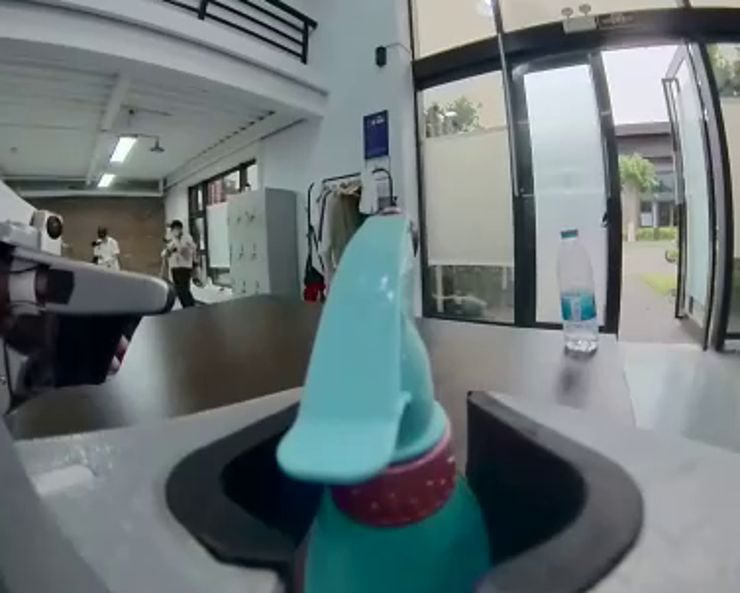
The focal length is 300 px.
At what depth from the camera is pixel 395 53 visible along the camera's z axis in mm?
2211

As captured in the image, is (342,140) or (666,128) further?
(342,140)

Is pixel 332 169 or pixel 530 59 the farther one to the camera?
pixel 332 169

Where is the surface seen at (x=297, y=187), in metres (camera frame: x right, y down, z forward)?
(-0.869, -1.245, 3.298)

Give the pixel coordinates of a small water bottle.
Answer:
(574, 295)

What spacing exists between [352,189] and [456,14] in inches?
80.77

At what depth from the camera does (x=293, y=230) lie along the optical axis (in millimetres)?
3382

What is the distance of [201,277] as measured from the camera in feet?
17.920

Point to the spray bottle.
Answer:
(373,525)

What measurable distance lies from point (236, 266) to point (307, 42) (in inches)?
110.74

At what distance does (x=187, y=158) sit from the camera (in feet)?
15.022

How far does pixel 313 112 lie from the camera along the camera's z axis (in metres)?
2.762

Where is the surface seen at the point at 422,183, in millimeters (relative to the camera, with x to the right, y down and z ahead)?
(496, -1071, 2660)

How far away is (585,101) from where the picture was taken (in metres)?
1.637

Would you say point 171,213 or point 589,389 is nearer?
point 589,389

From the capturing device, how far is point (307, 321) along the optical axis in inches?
32.79

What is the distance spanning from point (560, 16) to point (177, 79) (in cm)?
319.8

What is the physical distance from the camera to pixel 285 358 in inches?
22.71

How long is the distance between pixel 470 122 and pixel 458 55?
66.1 centimetres
